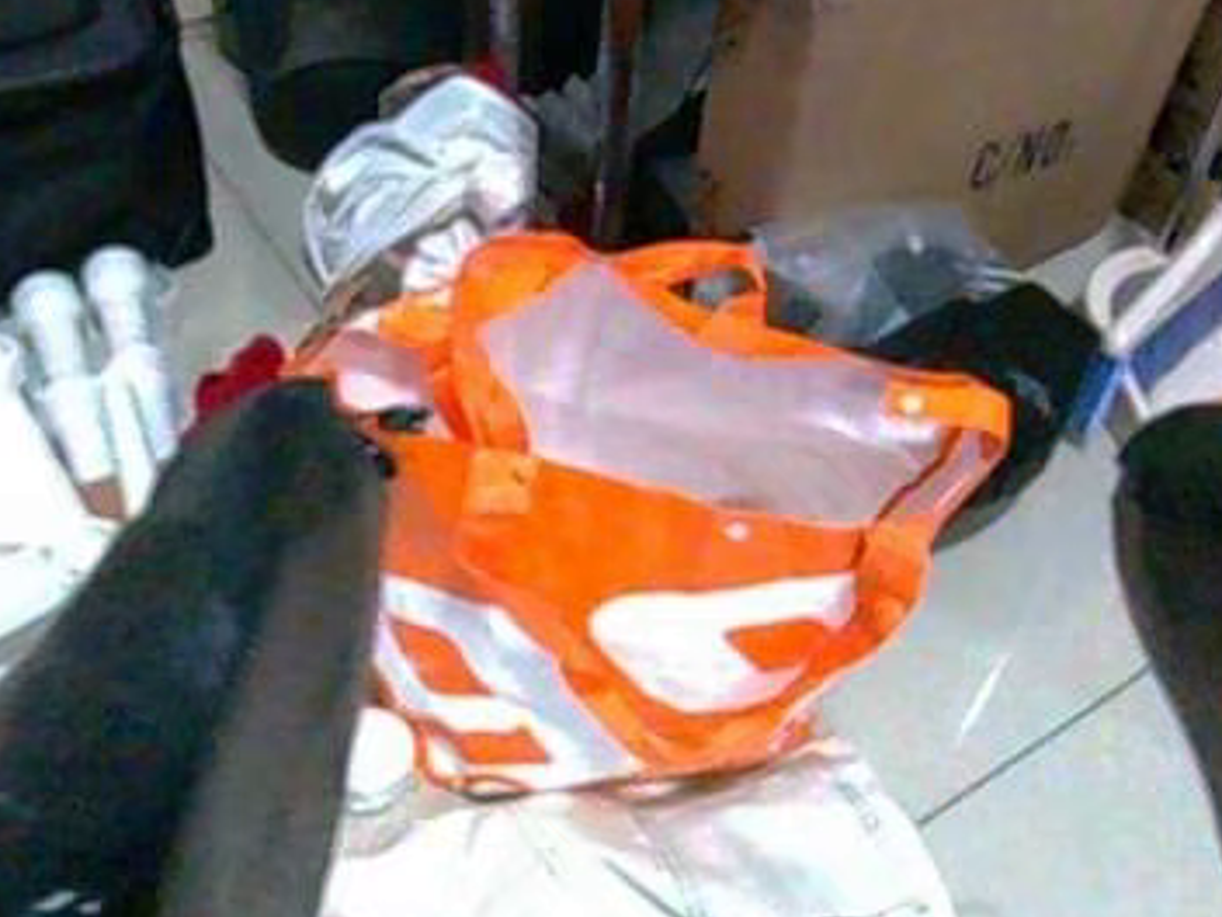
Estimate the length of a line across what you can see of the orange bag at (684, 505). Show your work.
Real span ~ 29.9 cm
Endpoints: (627, 255), (743, 763)
Span in the image = sqrt((743 - 627)**2 + (763 - 255)**2) = 521 px
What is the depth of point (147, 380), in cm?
103.5
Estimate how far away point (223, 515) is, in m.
0.079
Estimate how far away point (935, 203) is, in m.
1.121
